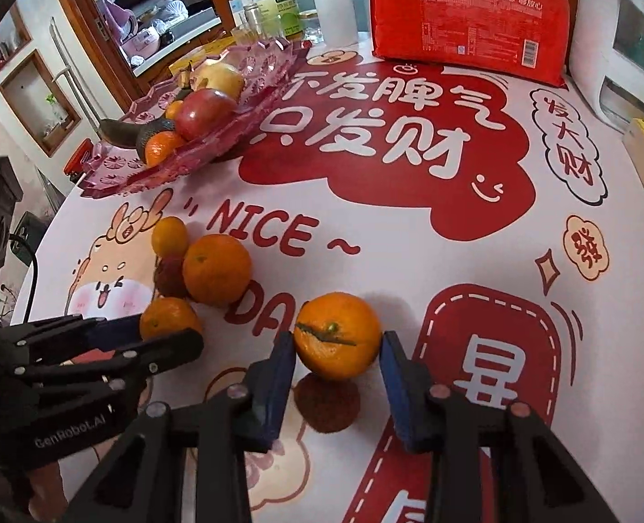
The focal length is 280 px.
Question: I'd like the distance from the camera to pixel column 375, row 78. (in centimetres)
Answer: 28 centimetres

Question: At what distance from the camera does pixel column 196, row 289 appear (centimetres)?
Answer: 15 centimetres

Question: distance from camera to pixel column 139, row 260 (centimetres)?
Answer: 22 centimetres

